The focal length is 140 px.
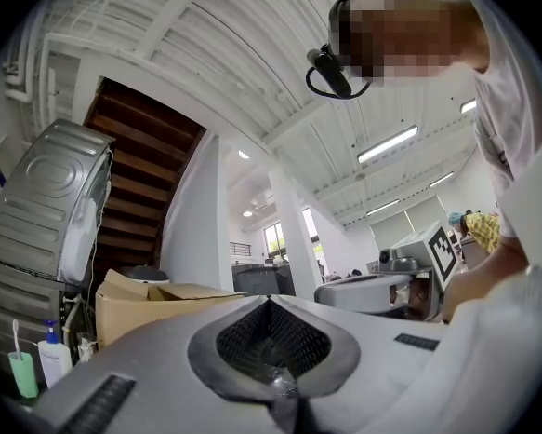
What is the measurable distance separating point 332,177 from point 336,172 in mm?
179

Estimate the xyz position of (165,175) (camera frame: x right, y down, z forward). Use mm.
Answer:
(-1312, -528, 1463)

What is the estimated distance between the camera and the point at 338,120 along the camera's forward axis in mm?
1561

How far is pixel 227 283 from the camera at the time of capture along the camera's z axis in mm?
796

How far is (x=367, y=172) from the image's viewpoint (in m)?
2.739

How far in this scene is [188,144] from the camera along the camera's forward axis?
147.4 cm

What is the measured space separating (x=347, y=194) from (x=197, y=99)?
3864 mm

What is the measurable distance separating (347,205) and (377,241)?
2.441 meters

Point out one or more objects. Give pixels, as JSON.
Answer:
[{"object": "bottle", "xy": [55, 359]}]

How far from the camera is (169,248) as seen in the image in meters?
1.729

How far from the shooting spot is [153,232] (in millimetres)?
1710

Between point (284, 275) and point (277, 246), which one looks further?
point (277, 246)

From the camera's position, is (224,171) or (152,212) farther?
(152,212)

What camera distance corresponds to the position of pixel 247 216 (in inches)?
151.07

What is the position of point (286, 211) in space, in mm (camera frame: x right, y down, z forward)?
(193, -63, 1703)

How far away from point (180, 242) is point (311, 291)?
1505 mm

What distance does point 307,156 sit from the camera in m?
2.349

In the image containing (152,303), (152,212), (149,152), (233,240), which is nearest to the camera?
(152,303)
